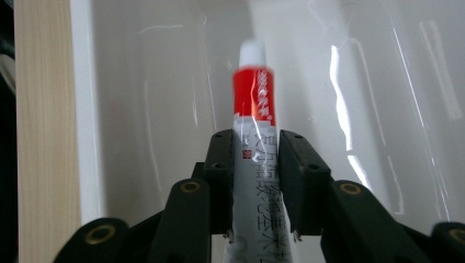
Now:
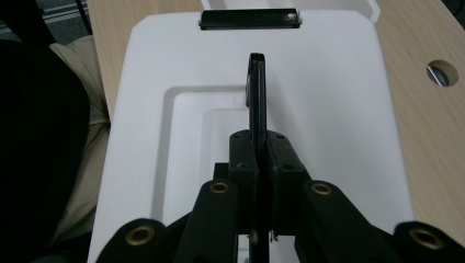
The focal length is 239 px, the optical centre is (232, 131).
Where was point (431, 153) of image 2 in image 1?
out of view
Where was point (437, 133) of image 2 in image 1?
out of view
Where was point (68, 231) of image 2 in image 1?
out of view
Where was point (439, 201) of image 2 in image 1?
out of view
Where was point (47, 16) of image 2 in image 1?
out of view
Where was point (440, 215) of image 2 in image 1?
out of view
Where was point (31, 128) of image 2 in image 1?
out of view
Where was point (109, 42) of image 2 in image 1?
[37, 96]
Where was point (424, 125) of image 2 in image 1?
out of view
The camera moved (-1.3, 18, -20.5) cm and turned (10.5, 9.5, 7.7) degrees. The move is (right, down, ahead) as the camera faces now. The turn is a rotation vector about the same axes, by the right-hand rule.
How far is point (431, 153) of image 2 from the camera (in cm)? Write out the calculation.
In image 1: out of view, so can't triangulate
Depth: about 34.2 cm
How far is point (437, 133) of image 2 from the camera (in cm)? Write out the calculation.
In image 1: out of view, so can't triangulate
Depth: about 35.2 cm
